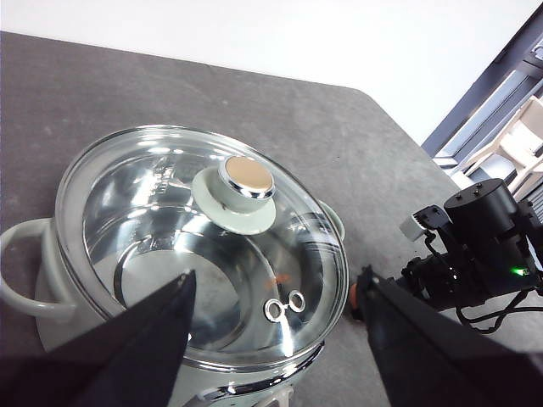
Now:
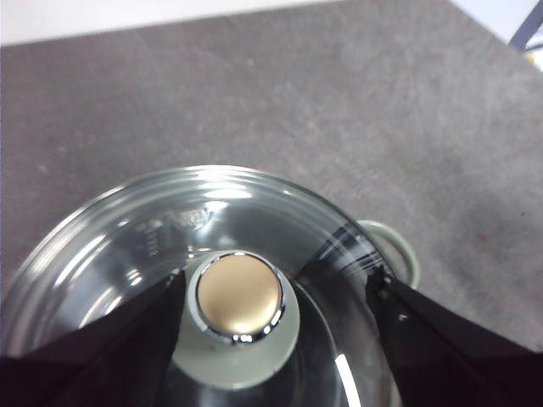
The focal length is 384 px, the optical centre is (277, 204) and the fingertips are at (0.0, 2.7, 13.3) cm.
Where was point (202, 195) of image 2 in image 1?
[213, 149]
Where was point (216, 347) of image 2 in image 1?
[226, 206]
